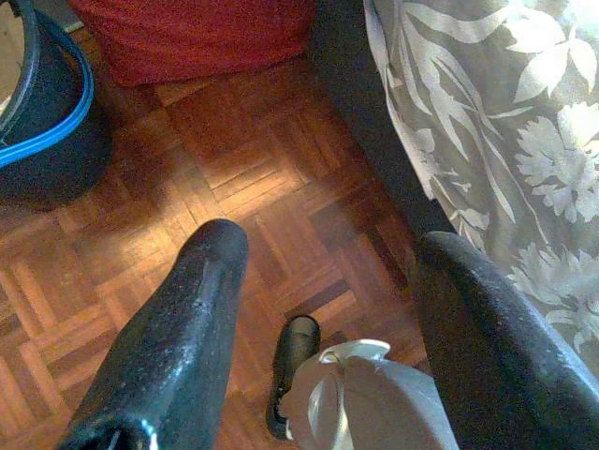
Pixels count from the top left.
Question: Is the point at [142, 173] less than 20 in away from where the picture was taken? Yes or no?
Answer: no

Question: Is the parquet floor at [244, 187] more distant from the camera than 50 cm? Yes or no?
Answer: yes

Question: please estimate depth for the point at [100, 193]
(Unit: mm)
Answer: 650 mm

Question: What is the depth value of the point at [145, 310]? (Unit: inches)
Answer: 2.5 in

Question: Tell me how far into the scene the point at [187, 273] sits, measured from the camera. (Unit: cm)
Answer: 7.1 cm

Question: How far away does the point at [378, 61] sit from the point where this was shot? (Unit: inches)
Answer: 17.2 in

